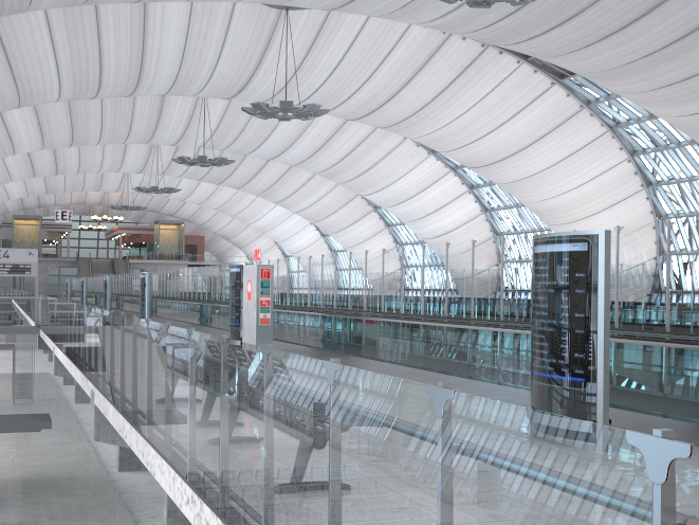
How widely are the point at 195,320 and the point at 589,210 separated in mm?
32301

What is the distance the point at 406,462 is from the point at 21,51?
42901 mm

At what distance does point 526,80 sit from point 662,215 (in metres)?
12.1

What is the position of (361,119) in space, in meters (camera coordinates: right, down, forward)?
(0.66, -8.30, 54.62)

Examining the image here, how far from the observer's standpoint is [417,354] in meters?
14.1

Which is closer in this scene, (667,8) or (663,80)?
(667,8)

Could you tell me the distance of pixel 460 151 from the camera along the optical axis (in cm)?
5568

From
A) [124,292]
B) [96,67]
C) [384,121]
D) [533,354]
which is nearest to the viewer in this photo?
[533,354]

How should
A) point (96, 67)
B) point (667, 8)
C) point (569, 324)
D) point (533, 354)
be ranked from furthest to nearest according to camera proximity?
point (96, 67), point (667, 8), point (533, 354), point (569, 324)

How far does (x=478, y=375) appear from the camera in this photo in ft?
40.4

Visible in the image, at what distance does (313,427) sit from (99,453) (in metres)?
34.0

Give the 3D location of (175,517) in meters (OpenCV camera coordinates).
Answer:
(-4.33, 6.32, 23.06)

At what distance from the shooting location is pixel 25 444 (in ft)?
122

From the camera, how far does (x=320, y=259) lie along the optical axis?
2313 cm

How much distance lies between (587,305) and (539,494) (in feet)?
19.8

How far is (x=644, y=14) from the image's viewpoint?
111ft

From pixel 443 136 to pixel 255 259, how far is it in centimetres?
3692

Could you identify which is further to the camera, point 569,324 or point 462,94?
point 462,94

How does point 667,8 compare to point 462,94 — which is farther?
point 462,94

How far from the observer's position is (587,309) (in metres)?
8.09

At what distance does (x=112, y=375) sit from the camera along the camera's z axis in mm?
10670

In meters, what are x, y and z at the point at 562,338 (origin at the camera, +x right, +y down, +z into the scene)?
(1.87, 0.67, 8.30)

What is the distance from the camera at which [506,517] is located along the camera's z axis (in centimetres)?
241
